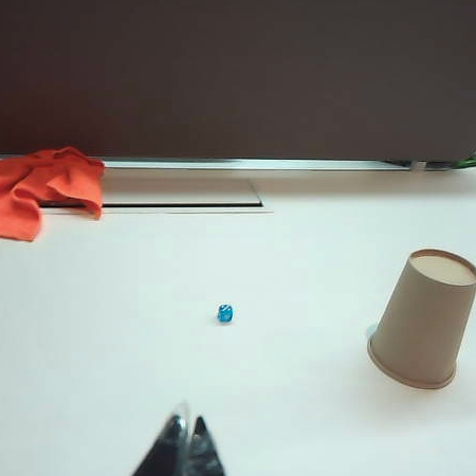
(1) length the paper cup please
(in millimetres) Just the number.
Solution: 112
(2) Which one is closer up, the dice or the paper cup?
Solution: paper cup
